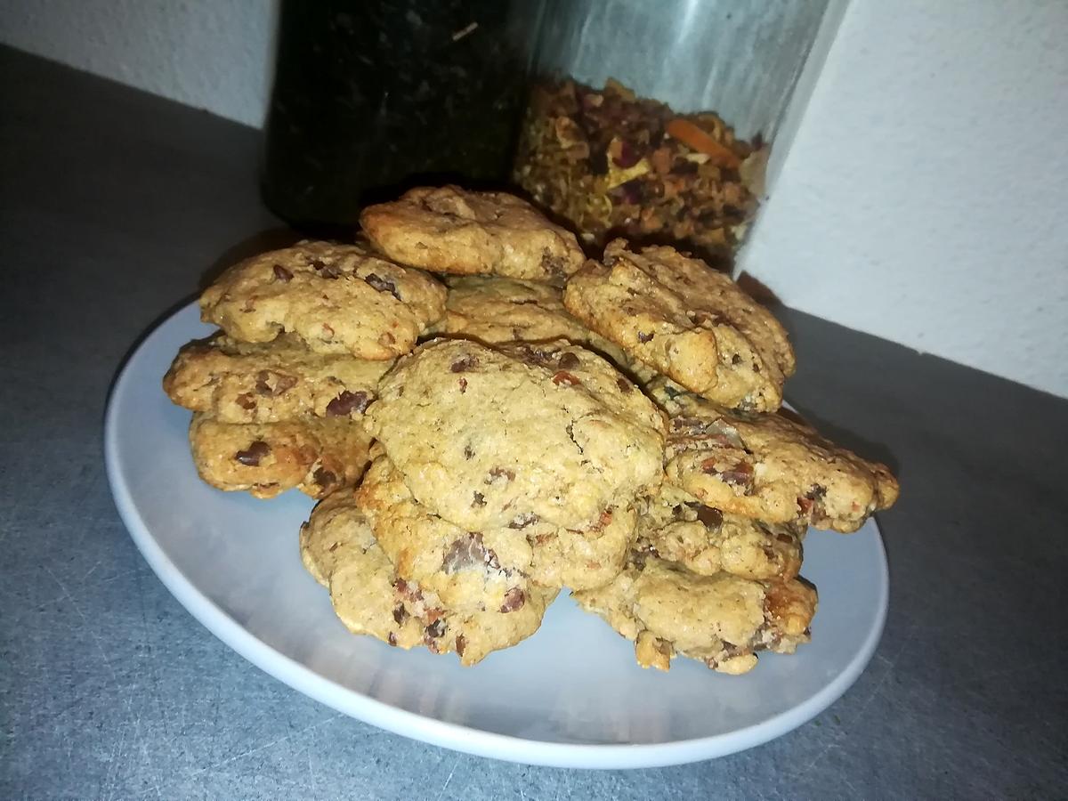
**Figure out the length of the stack of cookies.
[A] 3.4 inches
[B] 6.8 inches**
B

**Figure out the length of the cookie at pixel (517,433).
[A] 2.8 inches
[B] 1.7 inches
[C] 0.6 inches
[D] 1.0 inches**
A

**Give me the range from the camera to the stack of cookies.
[A] 7.1 inches
[B] 10.3 inches
[C] 15.0 inches
[D] 4.8 inches**
B

**Find the distance between the stack of cookies at pixel (522,432) and the white plate at pixel (431,690).
[A] 0.7 inches
[B] 2.4 inches
[C] 1.3 inches
[D] 4.5 inches**
B

**How far does the white plate lie from the point of view of this shot?
[A] 10.0 inches
[B] 5.0 inches
[C] 7.0 inches**
A

